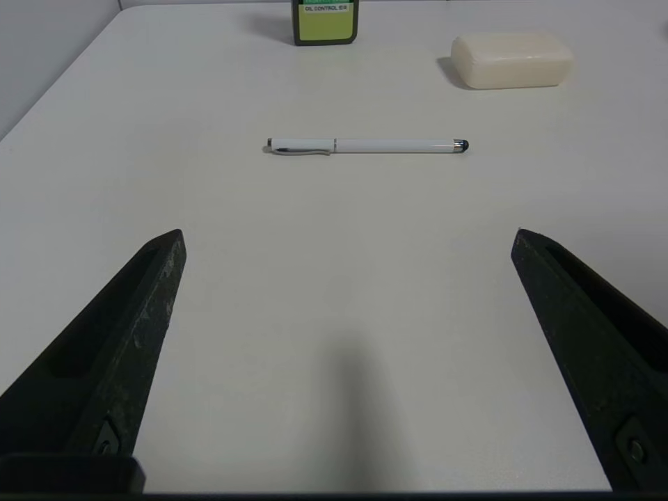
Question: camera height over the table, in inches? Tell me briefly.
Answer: The camera is at 6.9 inches.

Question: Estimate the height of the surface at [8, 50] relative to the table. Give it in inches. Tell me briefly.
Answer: It's 1.7 inches up.

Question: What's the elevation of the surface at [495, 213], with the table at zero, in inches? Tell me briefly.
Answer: It's 0.0 inches up.

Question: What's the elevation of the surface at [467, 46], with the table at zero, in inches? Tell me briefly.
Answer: Its height is 1.1 inches.

